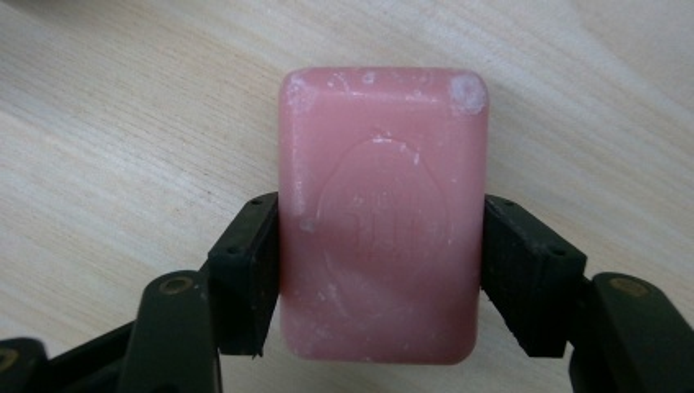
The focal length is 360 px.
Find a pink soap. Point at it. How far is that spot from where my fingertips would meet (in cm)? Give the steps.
Where the fingertips would meet: pixel (374, 217), depth ≈ 11.2 cm
Pink soap: pixel (383, 126), depth ≈ 7.9 cm
Ahead = object depth - fingertip depth = 7.9 - 11.2 = -3.3 cm
Right of the fingertips ≈ -0.1 cm
Down from the fingertips ≈ -2.2 cm
Total distance = √(ahead² + right² + down²) = √((-3.3)² + (-0.1)² + (-2.2)²) = 4.0 cm
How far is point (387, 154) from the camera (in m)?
0.080
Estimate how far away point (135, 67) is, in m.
0.120
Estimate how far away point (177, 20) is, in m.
0.116
